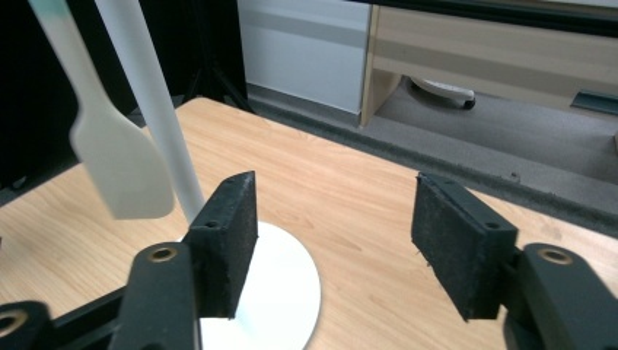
1. How far away from the viewer does pixel <612, 187> sit?
1.36 metres
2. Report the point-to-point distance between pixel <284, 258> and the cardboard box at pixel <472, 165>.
not in frame
3. Distance of pixel <490, 236> from the lens?
0.07 metres
